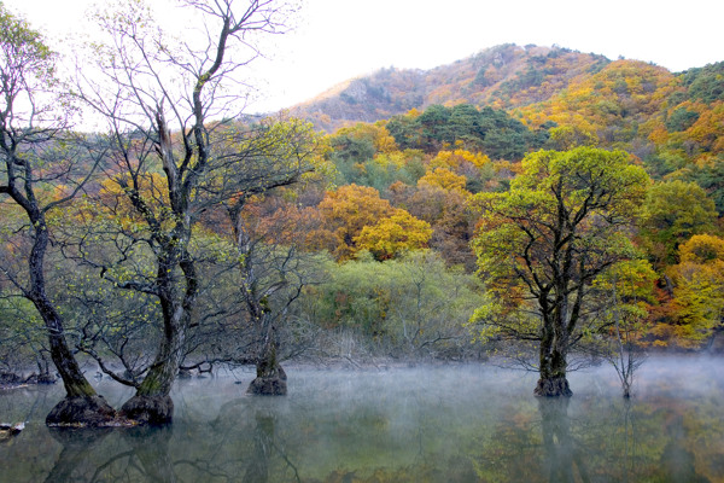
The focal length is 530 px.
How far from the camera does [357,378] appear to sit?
2269 centimetres

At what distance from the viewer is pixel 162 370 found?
1059 cm

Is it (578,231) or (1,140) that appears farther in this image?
(578,231)

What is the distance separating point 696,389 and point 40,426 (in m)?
20.7

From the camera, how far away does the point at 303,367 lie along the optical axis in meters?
25.4

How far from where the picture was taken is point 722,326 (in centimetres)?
3000

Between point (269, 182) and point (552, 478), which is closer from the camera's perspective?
point (552, 478)

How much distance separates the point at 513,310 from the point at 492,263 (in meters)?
2.91

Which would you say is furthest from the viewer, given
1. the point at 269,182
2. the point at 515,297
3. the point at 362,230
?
the point at 362,230

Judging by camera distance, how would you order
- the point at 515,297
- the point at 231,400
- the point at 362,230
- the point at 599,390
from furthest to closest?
1. the point at 362,230
2. the point at 515,297
3. the point at 599,390
4. the point at 231,400

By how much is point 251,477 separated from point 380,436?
3.59 m

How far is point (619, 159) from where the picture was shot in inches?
550

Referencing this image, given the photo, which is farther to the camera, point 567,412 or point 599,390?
point 599,390

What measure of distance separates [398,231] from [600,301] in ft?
59.9

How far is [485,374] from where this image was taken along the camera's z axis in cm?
2439

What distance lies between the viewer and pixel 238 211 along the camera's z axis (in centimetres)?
1572

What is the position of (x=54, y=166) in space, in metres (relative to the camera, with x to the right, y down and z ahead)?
(-7.08, -1.74, 12.27)

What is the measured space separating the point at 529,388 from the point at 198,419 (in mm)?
11853

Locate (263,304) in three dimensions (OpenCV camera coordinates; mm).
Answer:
(-3024, 1948, 16359)

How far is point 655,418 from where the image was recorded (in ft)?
41.3

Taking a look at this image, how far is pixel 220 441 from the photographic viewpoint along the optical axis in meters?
9.82

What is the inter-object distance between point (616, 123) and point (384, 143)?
23.9 meters

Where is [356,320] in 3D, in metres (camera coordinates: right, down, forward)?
(-0.30, 4.42, 29.75)
